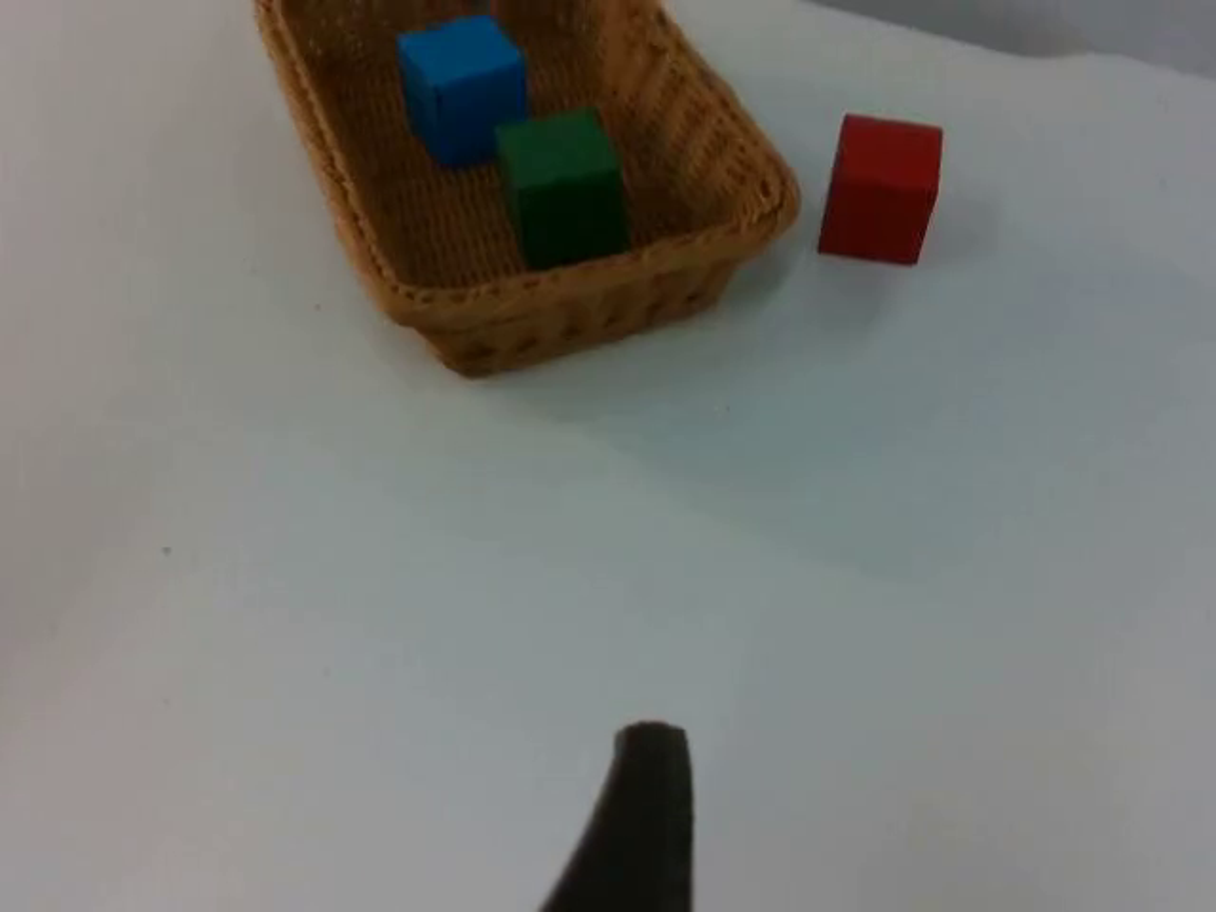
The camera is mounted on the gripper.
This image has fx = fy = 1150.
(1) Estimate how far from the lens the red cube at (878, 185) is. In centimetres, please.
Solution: Close to 53.7 centimetres.
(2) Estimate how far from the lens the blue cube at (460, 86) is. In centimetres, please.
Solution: Close to 56.2 centimetres.
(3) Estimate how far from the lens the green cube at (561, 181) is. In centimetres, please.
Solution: Close to 51.4 centimetres.
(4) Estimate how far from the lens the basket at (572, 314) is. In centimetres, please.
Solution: Close to 49.8 centimetres.
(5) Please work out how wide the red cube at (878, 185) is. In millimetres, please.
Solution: Looks like 48 millimetres.
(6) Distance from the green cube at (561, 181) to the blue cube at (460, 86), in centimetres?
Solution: Roughly 9.1 centimetres in a straight line.
